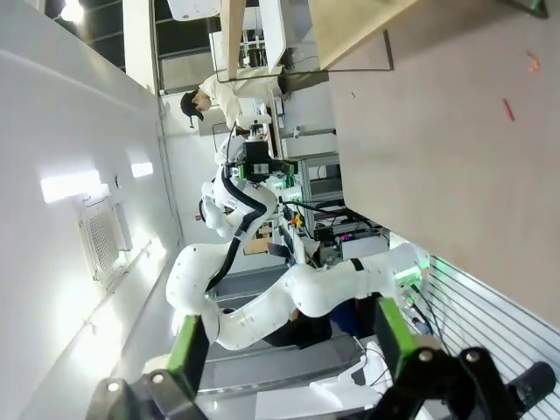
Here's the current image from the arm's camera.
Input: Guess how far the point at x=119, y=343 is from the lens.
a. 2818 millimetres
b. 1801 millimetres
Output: a
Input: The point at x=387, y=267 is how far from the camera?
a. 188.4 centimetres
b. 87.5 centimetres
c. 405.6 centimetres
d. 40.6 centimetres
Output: b
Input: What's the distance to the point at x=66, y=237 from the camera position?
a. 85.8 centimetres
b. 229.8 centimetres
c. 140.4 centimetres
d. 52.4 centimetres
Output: b
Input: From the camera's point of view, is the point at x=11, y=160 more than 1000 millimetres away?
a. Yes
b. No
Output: a
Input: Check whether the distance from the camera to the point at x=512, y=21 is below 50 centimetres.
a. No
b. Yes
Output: b
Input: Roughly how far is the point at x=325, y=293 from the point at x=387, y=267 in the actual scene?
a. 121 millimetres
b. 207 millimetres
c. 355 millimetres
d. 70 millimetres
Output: b
